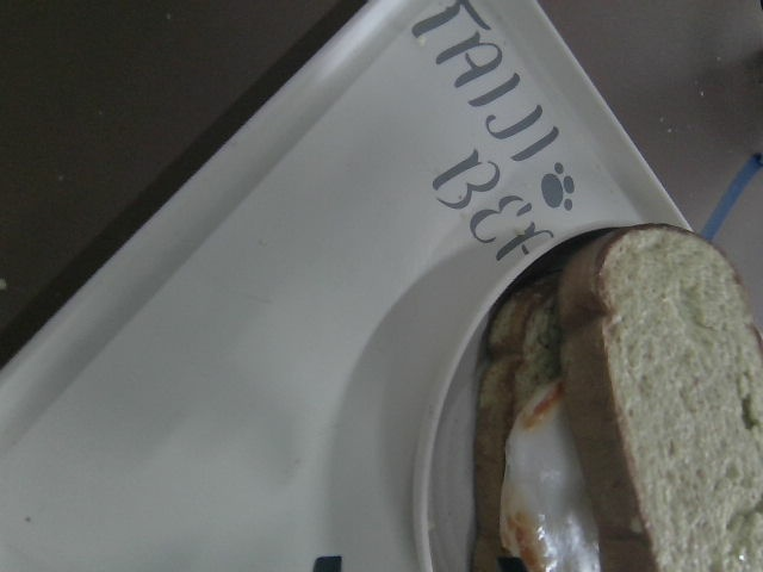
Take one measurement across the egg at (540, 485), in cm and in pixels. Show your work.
True size ≈ 2.8 cm
Edges: (501, 495), (582, 475)
Size in pixels = √((582 − 501)² + (495 − 475)²) = 83 px
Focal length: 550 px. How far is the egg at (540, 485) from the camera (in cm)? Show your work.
Distance = focal length × true size ÷ size in pixels = 550 × 2.8 ÷ 83 = 18.6 cm
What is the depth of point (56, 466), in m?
0.152
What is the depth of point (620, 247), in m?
0.196
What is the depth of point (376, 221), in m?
0.199
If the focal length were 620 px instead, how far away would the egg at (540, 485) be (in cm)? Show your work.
Distance = focal length × true size ÷ size in pixels = 620 × 2.8 ÷ 83 = 20.9 cm
